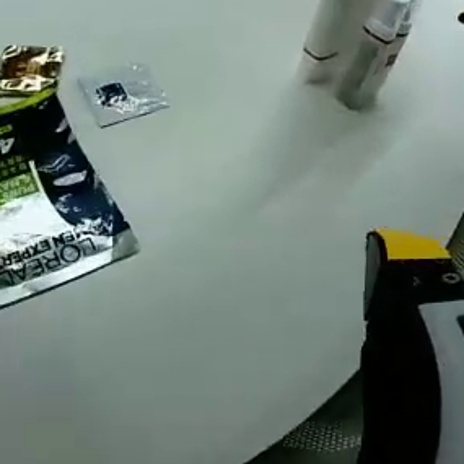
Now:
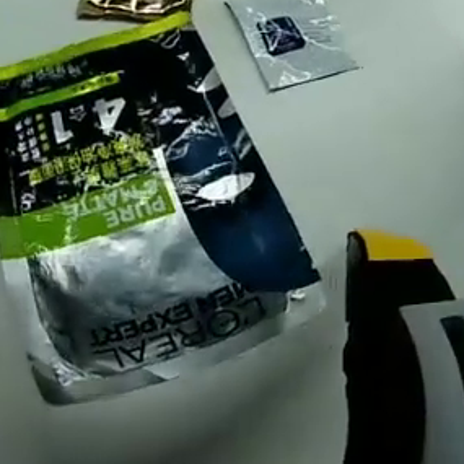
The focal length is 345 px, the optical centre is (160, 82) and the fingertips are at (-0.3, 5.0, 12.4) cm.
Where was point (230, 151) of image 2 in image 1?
[73, 160]
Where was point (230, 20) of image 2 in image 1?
[80, 89]
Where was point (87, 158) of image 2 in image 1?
out of view
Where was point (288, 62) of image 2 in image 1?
[115, 109]
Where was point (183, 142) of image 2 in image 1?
[46, 157]
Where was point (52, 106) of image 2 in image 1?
out of view
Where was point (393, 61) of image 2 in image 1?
[203, 97]
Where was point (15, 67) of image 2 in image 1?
out of view
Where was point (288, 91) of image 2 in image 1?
[113, 126]
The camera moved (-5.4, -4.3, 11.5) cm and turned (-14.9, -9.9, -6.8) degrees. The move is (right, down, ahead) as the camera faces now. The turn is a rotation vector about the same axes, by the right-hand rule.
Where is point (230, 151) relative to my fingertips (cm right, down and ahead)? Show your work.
Same point in image 1: (73, 160)
Lens distortion: too large to triangulate
Depth by eye ≈ 14.5 cm
Right of the camera = (x - centre x) * depth / focal length = (230 - 160) * 14.5 / 345 = 2.9 cm
Down from the camera = (y - centre y) * depth / focal length = (151 - 82) * 14.5 / 345 = 2.9 cm
From the fingertips = (right, down, depth) - fingertips = (2.9, 2.9, 14.5) - (-0.3, 5.0, 12.4) = (3.2, -2.1, 2.1) cm
Between the fingers? no
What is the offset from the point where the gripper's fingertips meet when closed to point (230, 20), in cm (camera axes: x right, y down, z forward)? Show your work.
Same point in image 1: (80, 89)
Lens distortion: small
With the camera's turn undone = (80, 89) rotated by (14.9, 9.9, 6.8) degrees = (145, -8)
Disparity in x = 145 - 230 = -85 px
Pixels from centre = 145 - 160 = -15 px
Depth = (focal length * move right - pixels from centre * move ahead) / disparity = (345 * (-5.4) - (-15) * 11.5) / (-85) = (-1863 - (-172.5)) / (-85) = -1690.5 / (-85) = 19.9 cm
Right of the camera = (x - centre x) * depth / focal length = (230 - 160) * 19.9 / 345 = 4.0 cm
Down from the camera = (y - centre y) * depth / focal length = (20 - 82) * 19.9 / 345 = -3.6 cm
From the fingertips = (right, down, depth) - fingertips = (4.0, -3.6, 19.9) - (-0.3, 5.0, 12.4) = (4.3, -8.6, 7.5) cm
Between the fingers? no
